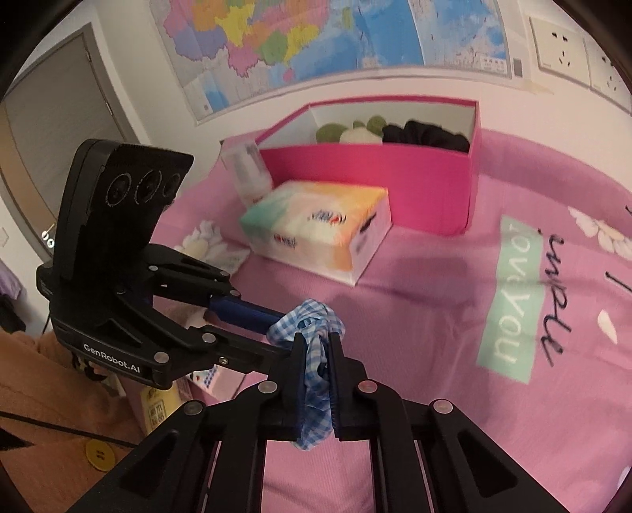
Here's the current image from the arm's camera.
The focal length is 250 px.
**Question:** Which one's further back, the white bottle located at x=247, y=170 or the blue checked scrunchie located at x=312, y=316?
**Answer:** white bottle

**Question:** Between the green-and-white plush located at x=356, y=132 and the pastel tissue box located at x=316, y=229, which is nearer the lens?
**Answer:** pastel tissue box

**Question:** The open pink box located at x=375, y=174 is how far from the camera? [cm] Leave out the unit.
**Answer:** 20.6

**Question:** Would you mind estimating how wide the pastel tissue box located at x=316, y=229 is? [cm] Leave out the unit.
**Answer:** 9.0

